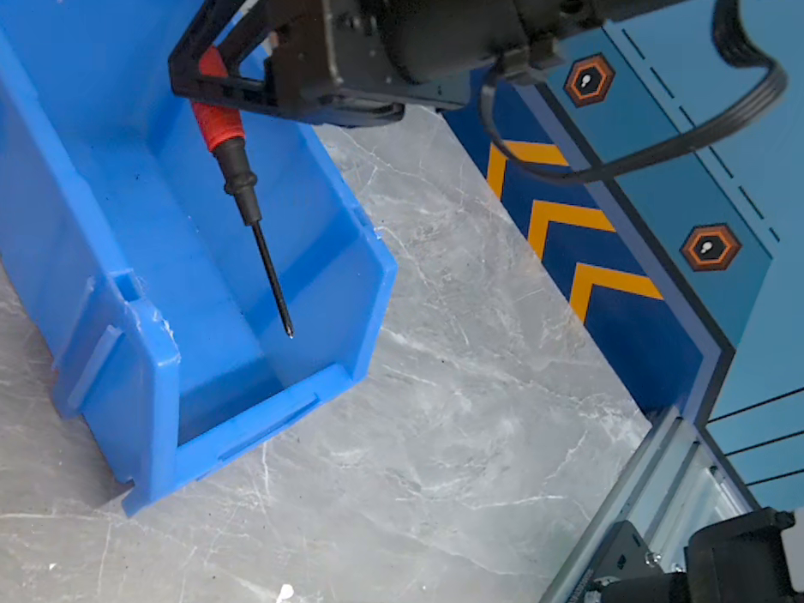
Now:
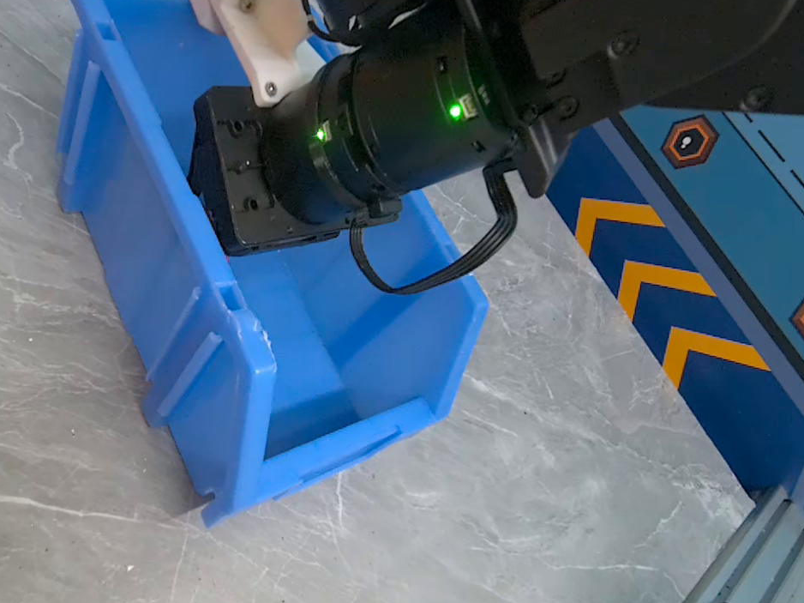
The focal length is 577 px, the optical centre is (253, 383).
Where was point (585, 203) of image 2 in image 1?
[495, 146]
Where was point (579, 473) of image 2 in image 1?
[494, 415]
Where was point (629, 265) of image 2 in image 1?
[537, 204]
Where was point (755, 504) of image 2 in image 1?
[651, 425]
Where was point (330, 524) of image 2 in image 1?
[257, 494]
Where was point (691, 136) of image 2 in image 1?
[590, 75]
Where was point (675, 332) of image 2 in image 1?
[580, 268]
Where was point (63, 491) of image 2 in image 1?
out of view
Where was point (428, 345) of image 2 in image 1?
[342, 309]
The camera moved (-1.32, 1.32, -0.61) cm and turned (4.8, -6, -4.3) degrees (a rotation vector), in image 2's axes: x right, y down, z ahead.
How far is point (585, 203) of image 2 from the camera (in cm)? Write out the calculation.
In image 1: (495, 146)
Lens distortion: small, but non-square pixels can throw off triangulation
Estimated depth ≈ 66.6 cm
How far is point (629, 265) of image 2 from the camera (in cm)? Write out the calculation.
In image 1: (537, 204)
Lens distortion: small, but non-square pixels can throw off triangulation
Estimated depth ≈ 64.7 cm
